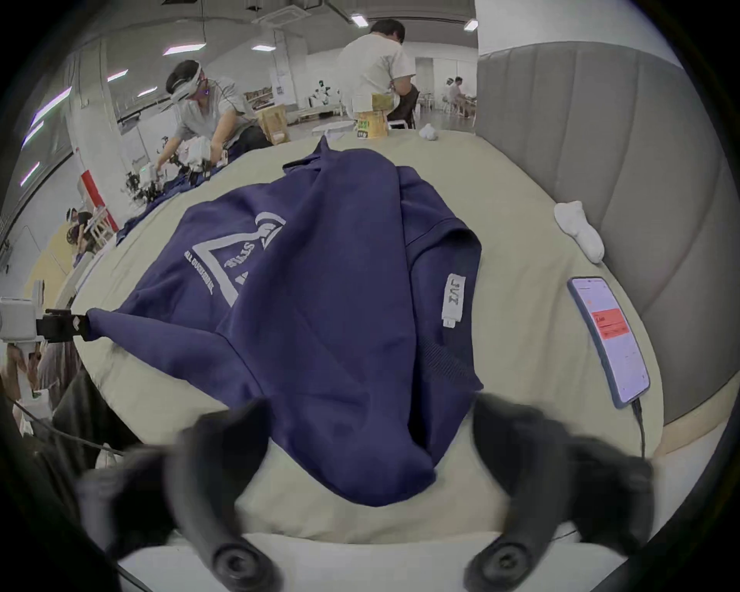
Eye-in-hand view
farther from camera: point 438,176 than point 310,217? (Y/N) Y.
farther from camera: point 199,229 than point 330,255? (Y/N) Y.
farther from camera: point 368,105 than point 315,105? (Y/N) N.
